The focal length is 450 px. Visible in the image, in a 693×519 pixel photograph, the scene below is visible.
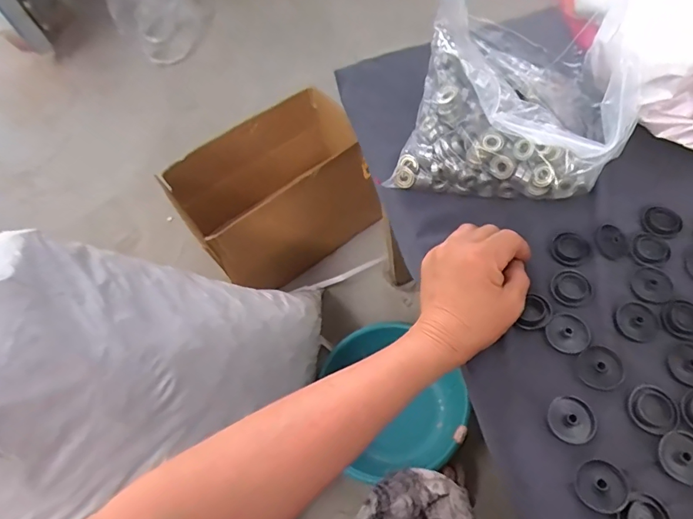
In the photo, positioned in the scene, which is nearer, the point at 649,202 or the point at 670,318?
the point at 670,318

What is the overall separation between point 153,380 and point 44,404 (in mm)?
101

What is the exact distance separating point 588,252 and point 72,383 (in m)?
0.509

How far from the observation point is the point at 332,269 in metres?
0.973

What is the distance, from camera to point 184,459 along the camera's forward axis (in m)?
0.270

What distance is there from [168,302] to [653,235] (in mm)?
541

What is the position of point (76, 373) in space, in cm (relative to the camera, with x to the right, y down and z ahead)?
(-27.0, 11.4, 47.2)

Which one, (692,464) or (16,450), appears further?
(16,450)

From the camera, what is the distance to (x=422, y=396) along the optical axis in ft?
2.587

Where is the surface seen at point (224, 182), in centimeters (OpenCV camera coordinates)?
(-26.9, -17.2, 101.8)

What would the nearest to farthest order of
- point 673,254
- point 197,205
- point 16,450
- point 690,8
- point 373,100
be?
1. point 690,8
2. point 673,254
3. point 16,450
4. point 373,100
5. point 197,205

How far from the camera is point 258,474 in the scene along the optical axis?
0.853 feet

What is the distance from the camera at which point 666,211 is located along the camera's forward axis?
1.277 feet

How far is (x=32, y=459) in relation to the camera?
0.439 meters

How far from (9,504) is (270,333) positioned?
0.337 m

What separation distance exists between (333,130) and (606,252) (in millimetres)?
835

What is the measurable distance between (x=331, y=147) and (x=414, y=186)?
2.434ft

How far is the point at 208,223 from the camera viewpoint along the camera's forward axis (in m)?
1.096

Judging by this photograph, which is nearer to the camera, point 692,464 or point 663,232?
point 692,464

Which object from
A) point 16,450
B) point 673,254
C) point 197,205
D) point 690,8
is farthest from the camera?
point 197,205

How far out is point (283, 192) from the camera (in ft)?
2.691

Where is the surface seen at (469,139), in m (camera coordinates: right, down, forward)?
(0.114, -0.112, 0.408)

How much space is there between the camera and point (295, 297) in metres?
0.807
